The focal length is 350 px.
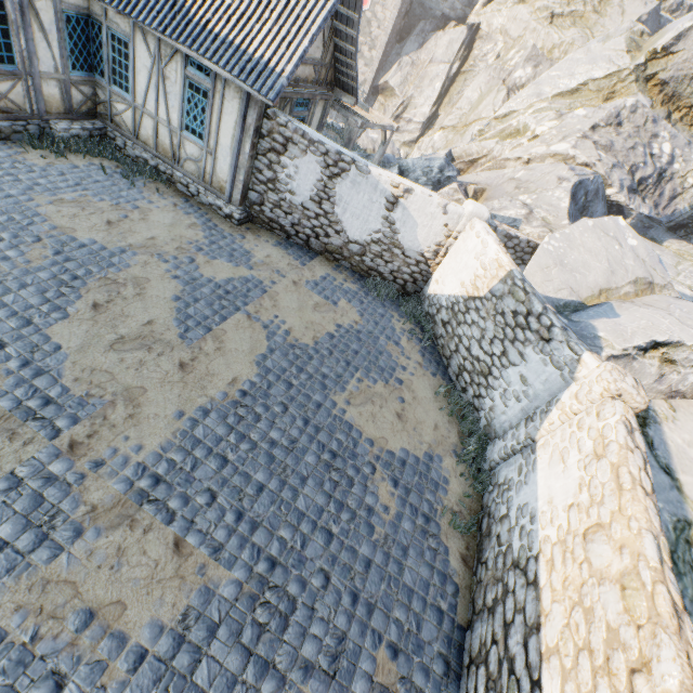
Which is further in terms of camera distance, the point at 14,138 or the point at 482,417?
the point at 14,138

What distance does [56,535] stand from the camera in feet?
13.5

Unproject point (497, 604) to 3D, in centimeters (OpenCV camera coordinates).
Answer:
(216, 369, 495)

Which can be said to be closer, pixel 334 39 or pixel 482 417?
pixel 482 417

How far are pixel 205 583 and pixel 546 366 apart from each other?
6.77m

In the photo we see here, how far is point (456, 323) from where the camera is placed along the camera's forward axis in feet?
30.7

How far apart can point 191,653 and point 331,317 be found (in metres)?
6.72

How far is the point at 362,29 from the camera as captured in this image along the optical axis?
33406 mm

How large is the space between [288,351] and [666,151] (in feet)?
68.0

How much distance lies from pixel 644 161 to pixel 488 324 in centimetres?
1480

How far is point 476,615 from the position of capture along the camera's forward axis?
5176 millimetres

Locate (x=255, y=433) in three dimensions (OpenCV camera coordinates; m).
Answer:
(-1.58, 1.51, 5.98)

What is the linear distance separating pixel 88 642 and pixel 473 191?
17.4 metres

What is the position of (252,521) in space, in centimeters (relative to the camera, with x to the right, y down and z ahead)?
(-137, 255, 505)

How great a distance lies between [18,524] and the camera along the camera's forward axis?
4.06 m

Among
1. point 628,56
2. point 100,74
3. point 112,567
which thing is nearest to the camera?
point 112,567

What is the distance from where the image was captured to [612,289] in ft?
29.7

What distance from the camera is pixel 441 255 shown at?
10.1 meters

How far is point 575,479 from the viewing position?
505 centimetres

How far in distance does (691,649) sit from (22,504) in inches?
278

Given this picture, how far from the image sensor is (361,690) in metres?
4.27

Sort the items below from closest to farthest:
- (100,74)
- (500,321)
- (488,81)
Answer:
(500,321)
(100,74)
(488,81)

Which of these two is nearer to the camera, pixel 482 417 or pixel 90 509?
pixel 90 509
